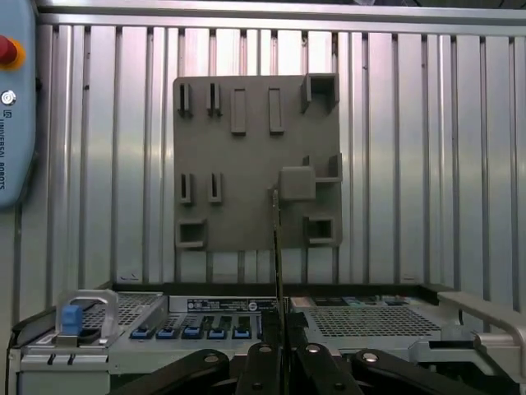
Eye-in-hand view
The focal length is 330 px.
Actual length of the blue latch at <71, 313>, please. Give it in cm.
My estimate is 2.2 cm.
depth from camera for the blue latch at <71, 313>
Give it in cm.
I'd say 24.1 cm.
